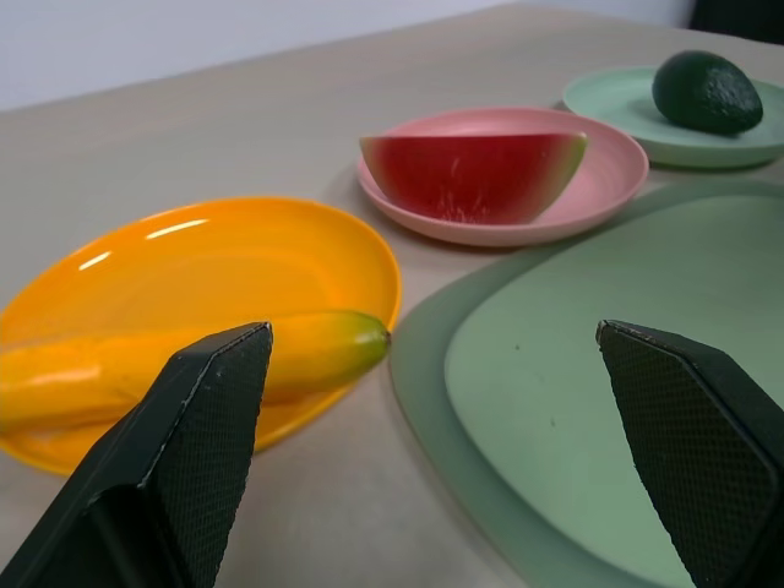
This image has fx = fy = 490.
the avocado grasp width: 5.7cm
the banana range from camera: 17.9cm
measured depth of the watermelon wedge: 27.9cm
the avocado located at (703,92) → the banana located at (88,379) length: 45.3cm
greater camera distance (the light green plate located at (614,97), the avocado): the light green plate
